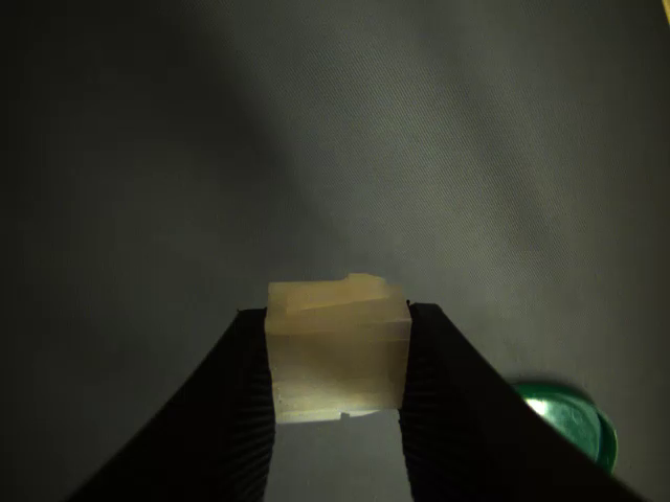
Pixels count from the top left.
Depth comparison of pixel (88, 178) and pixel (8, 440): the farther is pixel (8, 440).
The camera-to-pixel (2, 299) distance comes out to 203 millimeters.
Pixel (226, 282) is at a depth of 210 millimeters.
